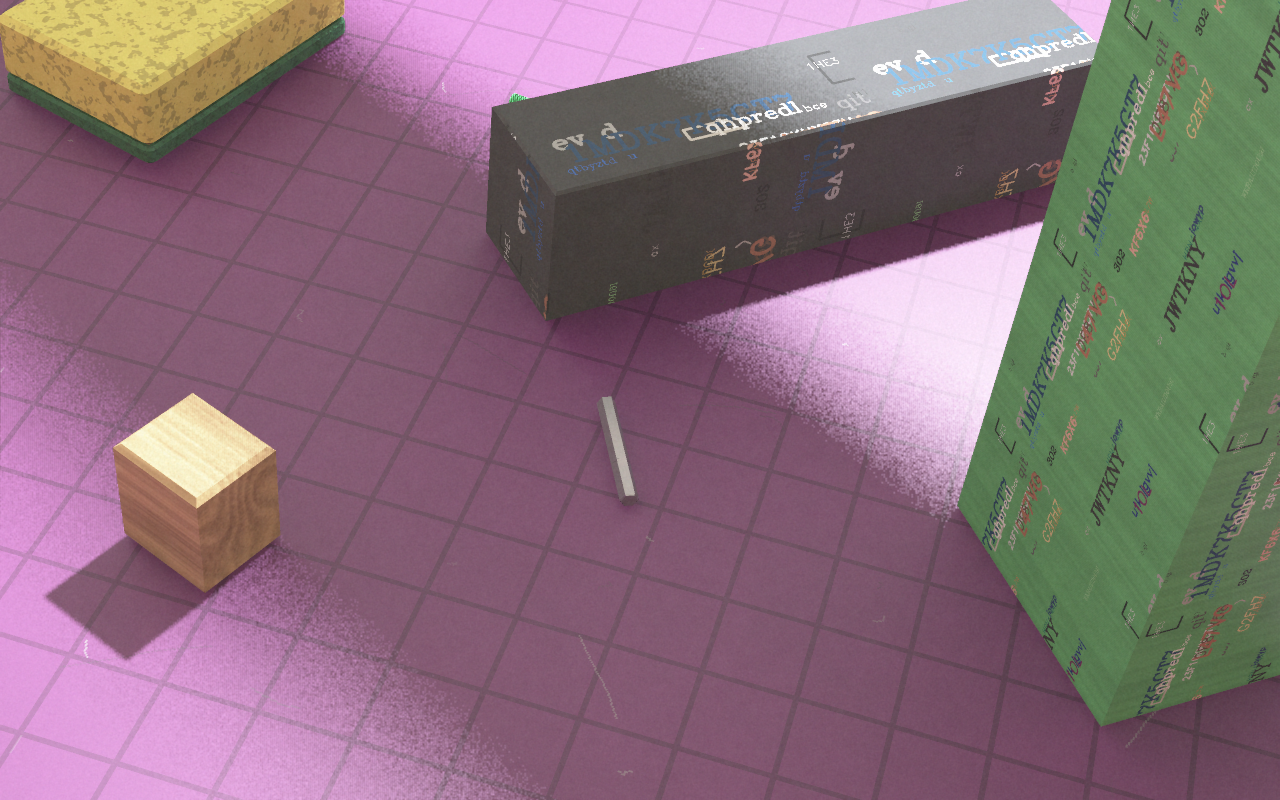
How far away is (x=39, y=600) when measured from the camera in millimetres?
458

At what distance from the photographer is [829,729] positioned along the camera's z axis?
1.484 feet

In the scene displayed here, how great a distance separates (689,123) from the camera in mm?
535

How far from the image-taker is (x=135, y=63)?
56.2 cm

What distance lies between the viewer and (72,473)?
48.6 cm

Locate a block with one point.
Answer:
(198, 491)

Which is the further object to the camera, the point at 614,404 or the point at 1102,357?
the point at 614,404

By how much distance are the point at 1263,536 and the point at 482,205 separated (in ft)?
0.819

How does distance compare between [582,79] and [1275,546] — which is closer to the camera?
[1275,546]

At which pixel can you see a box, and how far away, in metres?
(779, 148), 0.537 metres

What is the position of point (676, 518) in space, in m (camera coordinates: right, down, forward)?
(0.009, 0.030, 0.494)

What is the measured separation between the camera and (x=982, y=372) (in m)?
0.543

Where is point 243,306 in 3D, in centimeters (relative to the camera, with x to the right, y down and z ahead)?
(-10.8, -2.5, 53.4)

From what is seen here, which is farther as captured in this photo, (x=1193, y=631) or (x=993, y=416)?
(x=993, y=416)

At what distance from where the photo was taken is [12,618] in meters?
0.453

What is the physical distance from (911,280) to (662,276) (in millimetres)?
74

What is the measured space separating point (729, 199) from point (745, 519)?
0.097 metres

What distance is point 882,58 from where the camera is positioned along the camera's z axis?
22.28 inches

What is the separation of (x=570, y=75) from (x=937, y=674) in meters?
0.248
